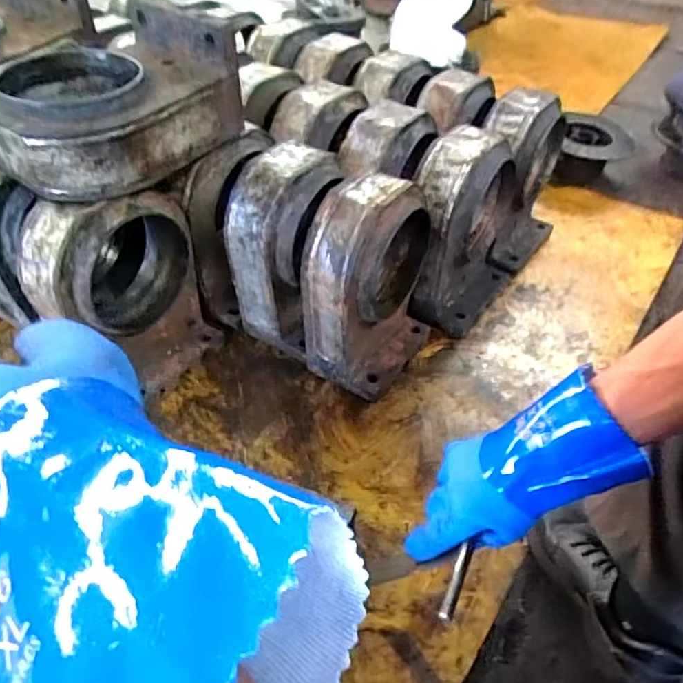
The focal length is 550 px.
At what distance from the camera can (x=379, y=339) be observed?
3.115ft

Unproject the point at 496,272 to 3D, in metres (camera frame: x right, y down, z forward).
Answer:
(0.316, -0.137, 1.131)

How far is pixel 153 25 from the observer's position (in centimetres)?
85.5

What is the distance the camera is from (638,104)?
1999 mm

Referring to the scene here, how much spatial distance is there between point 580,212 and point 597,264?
23.7 centimetres

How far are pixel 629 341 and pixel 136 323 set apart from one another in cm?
86.1

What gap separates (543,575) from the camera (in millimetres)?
687

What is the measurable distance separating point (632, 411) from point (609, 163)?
132.0cm

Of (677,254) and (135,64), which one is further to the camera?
(677,254)

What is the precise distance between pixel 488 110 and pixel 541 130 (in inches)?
4.64

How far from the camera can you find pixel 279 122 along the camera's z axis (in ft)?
3.285

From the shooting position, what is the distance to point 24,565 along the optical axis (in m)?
0.129

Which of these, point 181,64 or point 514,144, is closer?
point 181,64

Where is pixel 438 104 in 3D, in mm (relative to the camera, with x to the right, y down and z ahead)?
(189, -452, 1094)

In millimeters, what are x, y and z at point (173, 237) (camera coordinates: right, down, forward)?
(-261, -160, 878)

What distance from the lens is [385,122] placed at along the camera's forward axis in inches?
37.03

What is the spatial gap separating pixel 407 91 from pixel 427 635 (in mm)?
1013

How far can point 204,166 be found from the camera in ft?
2.739

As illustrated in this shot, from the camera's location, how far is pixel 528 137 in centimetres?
103.6

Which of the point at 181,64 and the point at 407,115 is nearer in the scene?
the point at 181,64

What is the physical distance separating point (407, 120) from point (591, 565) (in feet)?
2.401

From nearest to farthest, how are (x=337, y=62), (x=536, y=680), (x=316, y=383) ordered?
(x=536, y=680) → (x=316, y=383) → (x=337, y=62)

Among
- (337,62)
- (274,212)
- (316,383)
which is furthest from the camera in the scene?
(337,62)
